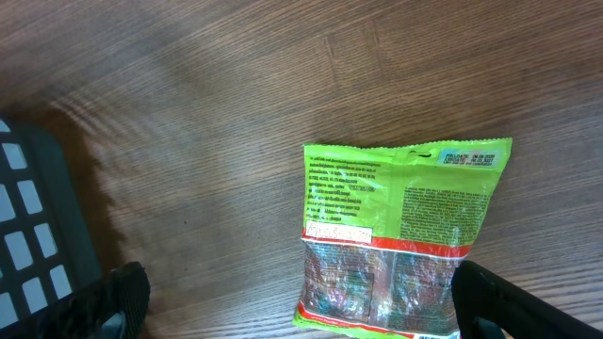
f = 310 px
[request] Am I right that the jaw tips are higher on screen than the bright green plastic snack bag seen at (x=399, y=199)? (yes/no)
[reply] No
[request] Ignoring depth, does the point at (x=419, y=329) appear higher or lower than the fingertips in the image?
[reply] Lower
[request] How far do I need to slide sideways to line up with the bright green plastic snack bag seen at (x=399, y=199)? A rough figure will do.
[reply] Right by 7 centimetres
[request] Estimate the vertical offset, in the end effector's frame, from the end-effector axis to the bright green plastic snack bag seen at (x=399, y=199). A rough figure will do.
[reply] Down by 4 centimetres
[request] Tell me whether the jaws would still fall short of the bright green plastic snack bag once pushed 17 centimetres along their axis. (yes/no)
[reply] No
